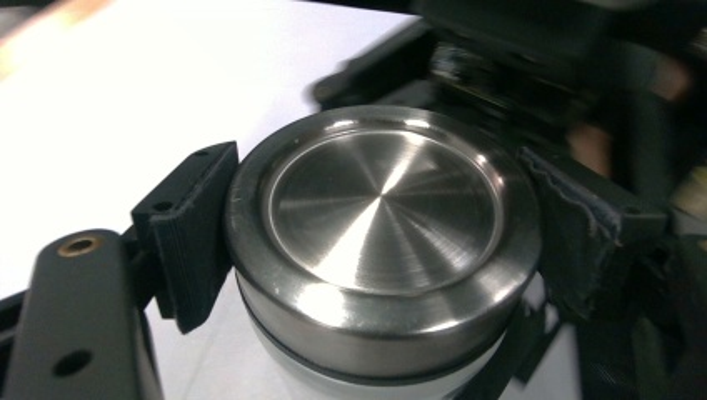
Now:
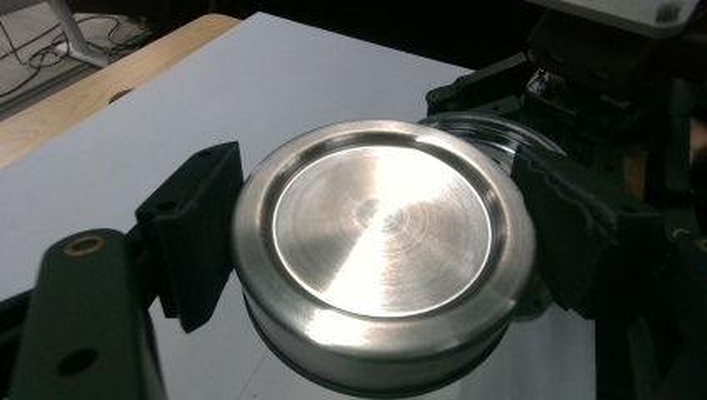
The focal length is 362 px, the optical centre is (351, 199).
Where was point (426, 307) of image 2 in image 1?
moved
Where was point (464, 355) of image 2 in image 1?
on the gripper
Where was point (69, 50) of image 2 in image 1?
out of view
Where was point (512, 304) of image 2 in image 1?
on the gripper
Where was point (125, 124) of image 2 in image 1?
out of view
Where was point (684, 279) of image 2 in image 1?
on the gripper
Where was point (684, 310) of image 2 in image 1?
on the gripper
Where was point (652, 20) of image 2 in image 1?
out of view
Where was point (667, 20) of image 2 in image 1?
out of view
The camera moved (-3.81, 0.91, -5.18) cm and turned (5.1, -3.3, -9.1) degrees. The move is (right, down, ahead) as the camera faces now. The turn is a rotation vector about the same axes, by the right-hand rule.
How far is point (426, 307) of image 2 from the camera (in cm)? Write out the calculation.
In image 1: it moved, so can't triangulate
Depth ~ 7.6 cm
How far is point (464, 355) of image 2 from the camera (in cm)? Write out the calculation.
In image 1: it moves with the camera, so can't triangulate
Depth ~ 7.3 cm
